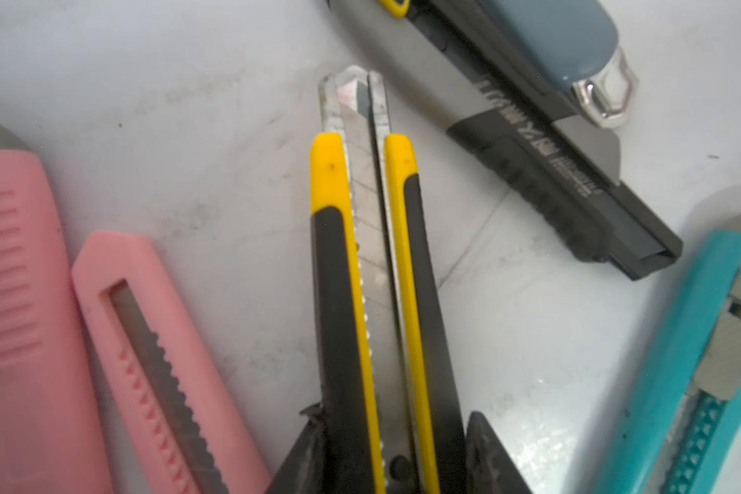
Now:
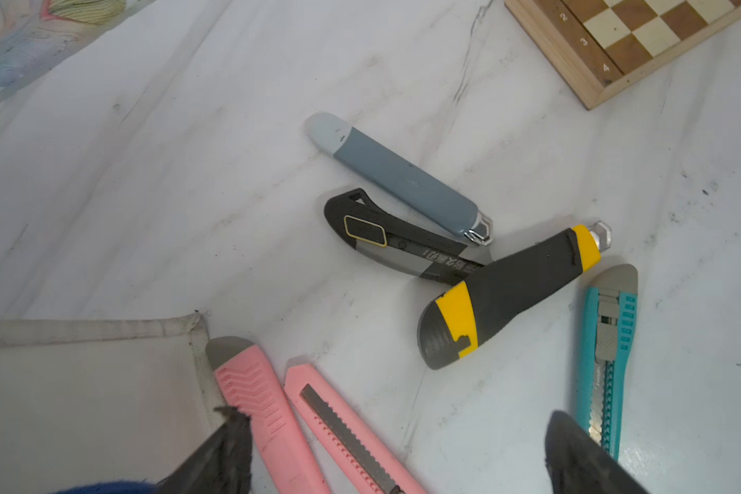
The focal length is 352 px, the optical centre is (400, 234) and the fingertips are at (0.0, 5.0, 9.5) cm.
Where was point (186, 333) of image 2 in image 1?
out of view
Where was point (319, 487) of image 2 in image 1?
out of view
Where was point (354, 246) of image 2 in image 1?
out of view
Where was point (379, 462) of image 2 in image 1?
[228, 485]
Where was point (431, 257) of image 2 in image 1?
[491, 100]
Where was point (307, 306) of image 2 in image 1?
[183, 115]
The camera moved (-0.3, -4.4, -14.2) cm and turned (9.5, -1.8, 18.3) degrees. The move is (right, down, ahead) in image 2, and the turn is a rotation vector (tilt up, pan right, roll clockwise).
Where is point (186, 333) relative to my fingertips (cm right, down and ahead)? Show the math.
In image 1: out of view, so can't triangulate
Depth by eye ≈ 25.6 cm
Right of the camera ≈ -15.6 cm
Down from the camera ≈ 6.8 cm
Offset = (right, down, depth) - fingertips = (-15.6, 6.8, 25.6) - (0.0, 5.0, 9.5) = (-15.6, 1.8, 16.1) cm
Between the fingers? no
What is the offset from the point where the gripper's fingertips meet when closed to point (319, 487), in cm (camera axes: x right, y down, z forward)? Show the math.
In image 1: out of view, so can't triangulate
Depth by eye ≈ 22.7 cm
Right of the camera ≈ -5.2 cm
Down from the camera ≈ 15.3 cm
Offset = (right, down, depth) - fingertips = (-5.2, 15.3, 22.7) - (0.0, 5.0, 9.5) = (-5.2, 10.3, 13.2) cm
Between the fingers? no
